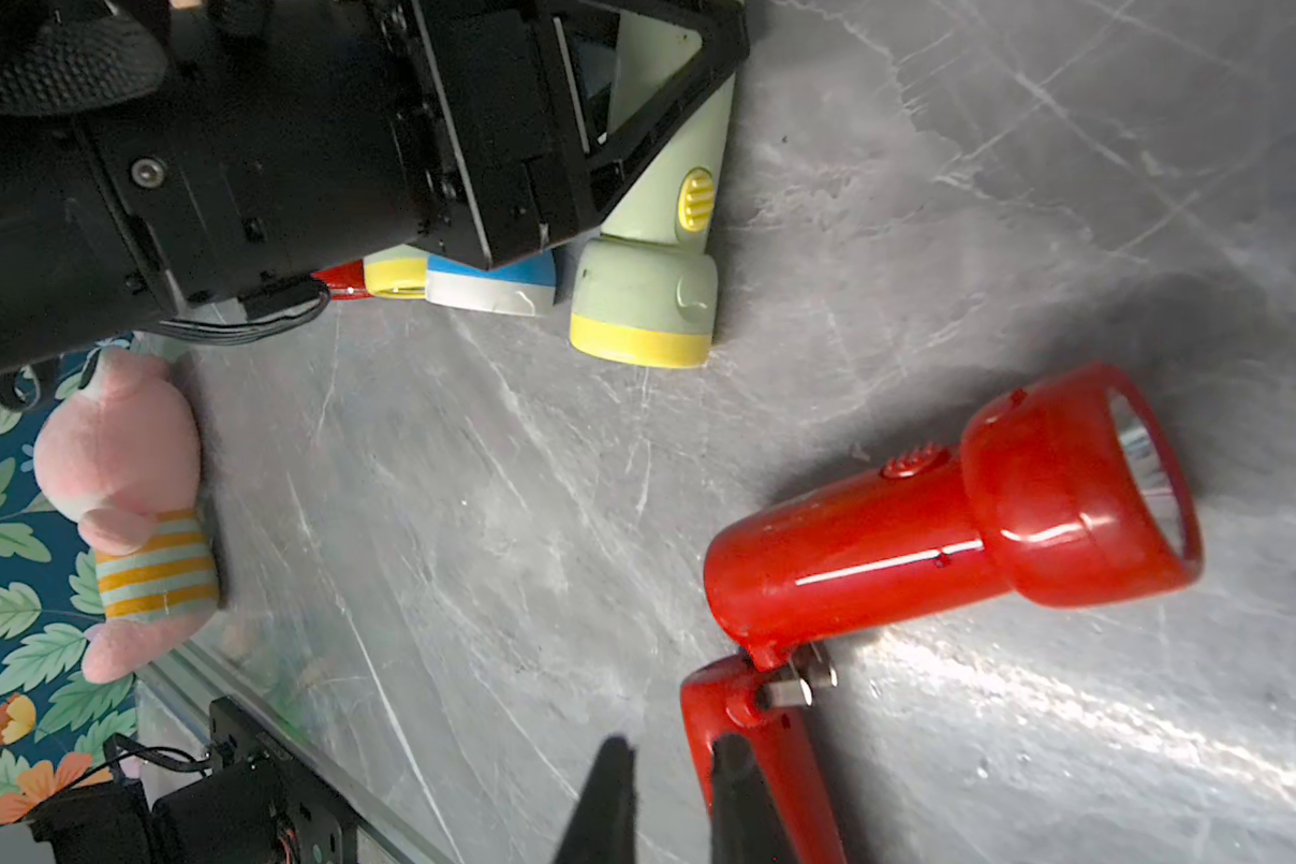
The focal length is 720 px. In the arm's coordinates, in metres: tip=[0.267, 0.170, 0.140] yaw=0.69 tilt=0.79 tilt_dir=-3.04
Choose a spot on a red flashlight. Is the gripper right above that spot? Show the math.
Red flashlight: at (928, 539)
Going straight down, the gripper lands at: (923, 581)
Error right in the picture ≈ 0.002 m
Error up in the picture ≈ 0.010 m
Picture right, in the arm's axes = (cos(yaw), sin(yaw)) = (cos(0.69), sin(0.69)) = (0.771, 0.637)
Picture up, in the arm's axes = (-sin(yaw), cos(yaw)) = (-0.637, 0.771)
Move = error right * picture right + error up * picture up = 0.002 * (0.771, 0.637) + 0.010 * (-0.637, 0.771) = (-0.005, 0.009) m
Goal = tip + move = (0.267, 0.170) + (-0.005, 0.009) = (0.262, 0.179) m
Length of the move = sqrt((-0.005)^2 + 0.009^2) = 0.010 m
Lined up (within 0.02 m)? 0.010 < 0.02, so yes
